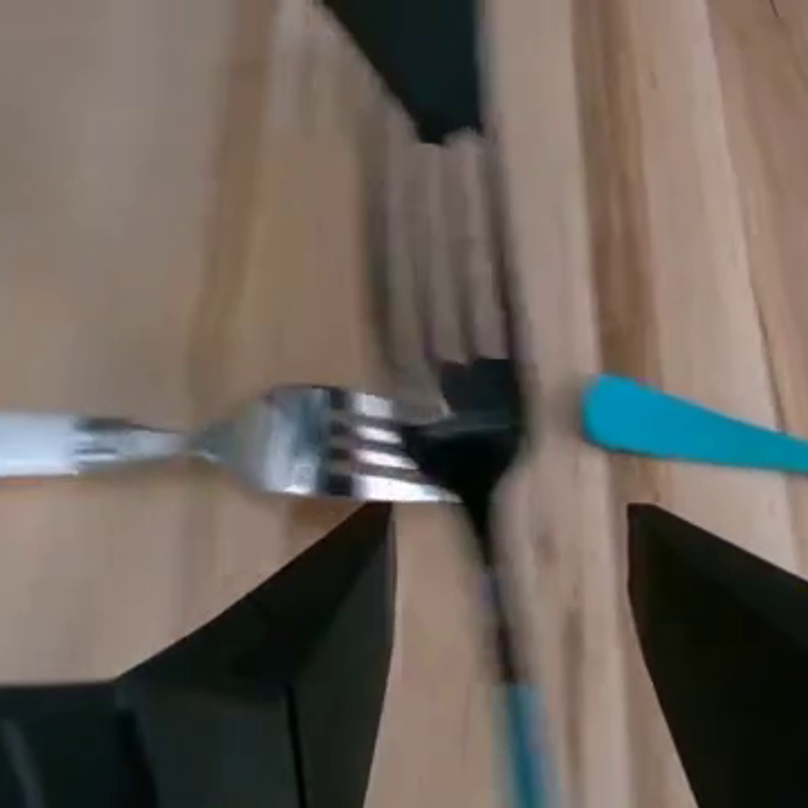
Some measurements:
### Is the fork located at 310,441 on the left or right of the gripper as seen in the photo?
left

### How far would my fingertips travel in a straight line to get to the teal handle located at 640,423? [millimetres] Leave out the unit.
76

### find the forward offset of the fork located at 310,441 from the fingertips along the gripper's axis
[millimetres] Leave out the unit.
55

